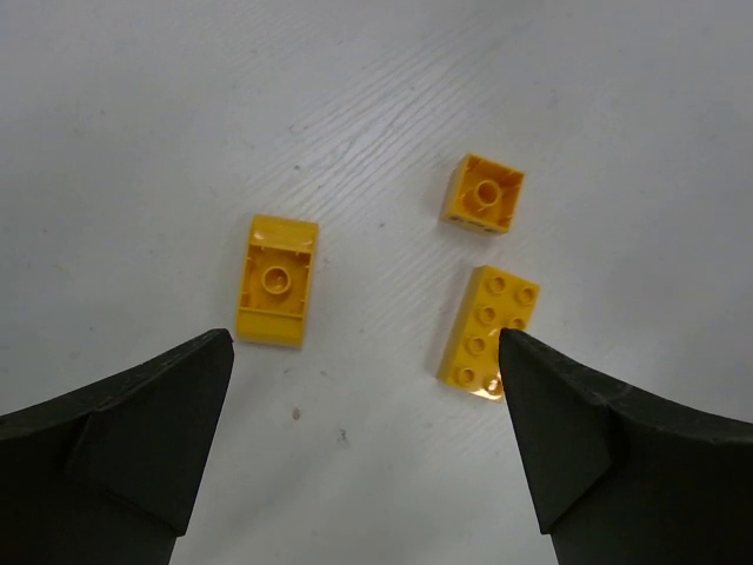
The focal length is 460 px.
[request] Using screen coordinates where y increases downward, is the dy needed to move a cursor from the orange-yellow lego seen at (498, 300) to the yellow brick seen at (485, 187) negative or positive?
[reply] Negative.
[request] Suppose a grasp at the current spot misses the yellow brick seen at (485, 187). Seen from the camera, which side of the empty grasp is the yellow brick seen at (485, 187) on, right or left?
[reply] Right.
[request] To get the yellow brick seen at (485, 187) closer to the gripper, should someone slide it right or left in the camera image?
[reply] Left.
